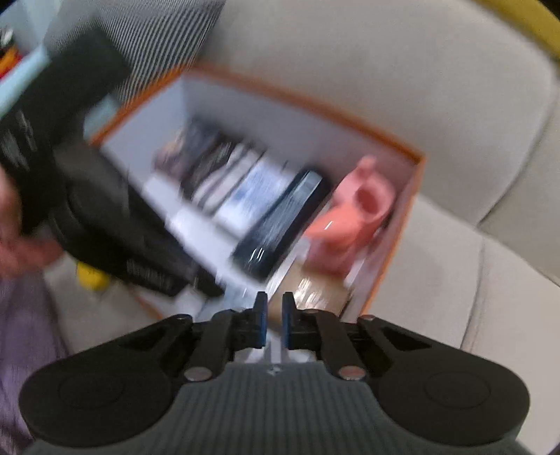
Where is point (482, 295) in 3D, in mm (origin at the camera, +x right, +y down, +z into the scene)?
(269, 77, 261)

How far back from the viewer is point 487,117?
222mm

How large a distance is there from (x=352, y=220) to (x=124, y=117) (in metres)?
0.254

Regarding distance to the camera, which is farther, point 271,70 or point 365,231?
point 271,70

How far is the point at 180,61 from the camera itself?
0.294m

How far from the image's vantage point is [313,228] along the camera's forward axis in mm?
181

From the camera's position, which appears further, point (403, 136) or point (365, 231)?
point (403, 136)

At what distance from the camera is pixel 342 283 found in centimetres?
22.0

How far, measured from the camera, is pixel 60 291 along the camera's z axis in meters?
0.271

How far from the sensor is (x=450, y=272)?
276mm

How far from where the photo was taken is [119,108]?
0.361 m

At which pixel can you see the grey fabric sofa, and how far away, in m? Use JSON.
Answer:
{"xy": [455, 263], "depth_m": 0.282}

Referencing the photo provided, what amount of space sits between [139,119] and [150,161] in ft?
0.212

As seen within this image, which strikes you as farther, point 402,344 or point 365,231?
point 365,231

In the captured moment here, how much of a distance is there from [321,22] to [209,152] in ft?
0.738

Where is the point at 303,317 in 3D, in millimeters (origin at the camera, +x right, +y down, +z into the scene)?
(11, 30, 97)

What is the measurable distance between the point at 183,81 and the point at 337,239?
26.5cm

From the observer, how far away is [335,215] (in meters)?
0.183
